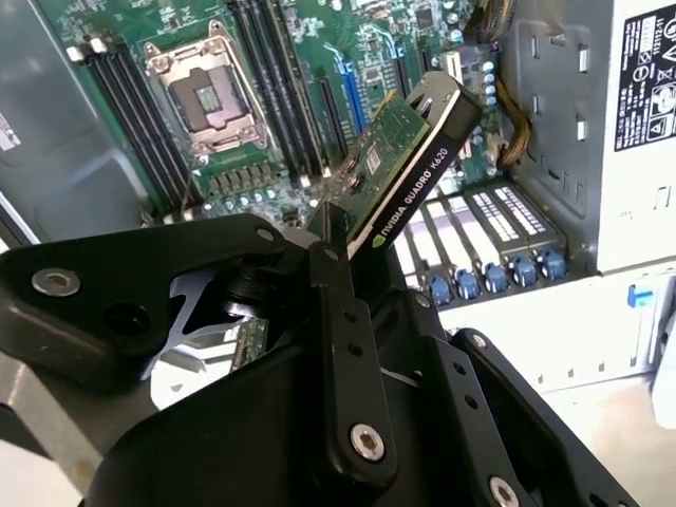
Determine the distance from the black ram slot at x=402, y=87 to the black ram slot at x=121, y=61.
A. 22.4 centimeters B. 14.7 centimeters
A.
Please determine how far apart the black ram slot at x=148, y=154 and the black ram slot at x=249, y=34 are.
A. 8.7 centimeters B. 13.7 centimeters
B.
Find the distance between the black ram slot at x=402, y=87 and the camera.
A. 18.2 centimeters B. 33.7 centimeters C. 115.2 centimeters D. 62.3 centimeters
B.
